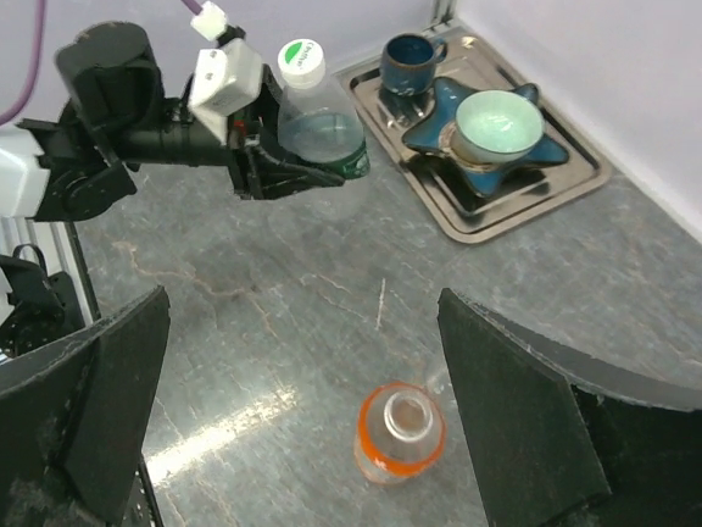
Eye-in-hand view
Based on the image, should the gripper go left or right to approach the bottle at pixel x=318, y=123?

right

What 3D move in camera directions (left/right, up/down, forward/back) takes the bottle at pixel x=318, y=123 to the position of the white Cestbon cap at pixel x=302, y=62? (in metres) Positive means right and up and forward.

(-0.012, 0.032, -0.042)

